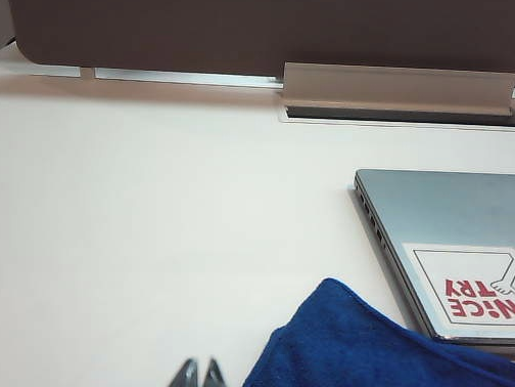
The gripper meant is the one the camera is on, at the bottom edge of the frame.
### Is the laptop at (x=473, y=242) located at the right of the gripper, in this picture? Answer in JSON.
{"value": true}

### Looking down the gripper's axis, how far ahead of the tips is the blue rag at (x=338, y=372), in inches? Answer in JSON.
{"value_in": 4.6}

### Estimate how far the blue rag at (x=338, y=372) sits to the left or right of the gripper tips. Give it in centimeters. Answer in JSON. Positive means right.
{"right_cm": 6.0}

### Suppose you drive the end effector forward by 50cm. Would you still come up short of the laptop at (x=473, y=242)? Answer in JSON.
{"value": false}

